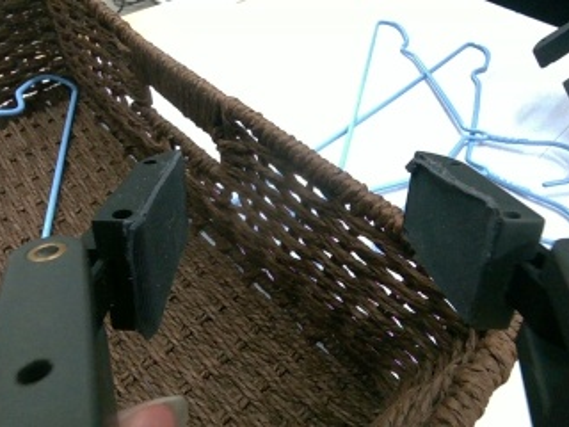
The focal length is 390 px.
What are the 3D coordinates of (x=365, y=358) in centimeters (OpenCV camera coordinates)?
(4.1, 7.4, 19.7)

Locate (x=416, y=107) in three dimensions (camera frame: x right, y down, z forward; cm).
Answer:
(12.9, -10.3, 38.1)

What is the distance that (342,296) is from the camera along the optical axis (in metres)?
0.18

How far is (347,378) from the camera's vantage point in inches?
8.37

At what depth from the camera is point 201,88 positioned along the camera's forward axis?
7.50 inches

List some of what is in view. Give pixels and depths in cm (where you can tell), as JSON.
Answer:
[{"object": "brown woven wicker basket", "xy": [296, 221], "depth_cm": 18.3}, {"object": "blue wire hanger", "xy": [15, 112]}]

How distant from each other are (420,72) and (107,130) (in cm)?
32.5

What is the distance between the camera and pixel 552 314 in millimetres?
71

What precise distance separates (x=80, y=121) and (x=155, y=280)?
29.5cm

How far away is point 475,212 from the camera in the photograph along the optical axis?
0.09 metres

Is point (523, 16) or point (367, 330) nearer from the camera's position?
point (367, 330)

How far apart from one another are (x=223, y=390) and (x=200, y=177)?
12.1 centimetres

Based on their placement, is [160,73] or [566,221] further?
[566,221]

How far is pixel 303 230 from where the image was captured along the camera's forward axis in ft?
0.60

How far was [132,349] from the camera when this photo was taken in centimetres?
21.2

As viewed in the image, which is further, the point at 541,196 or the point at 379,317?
the point at 541,196

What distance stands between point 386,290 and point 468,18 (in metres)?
0.50

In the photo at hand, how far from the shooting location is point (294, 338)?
8.78 inches
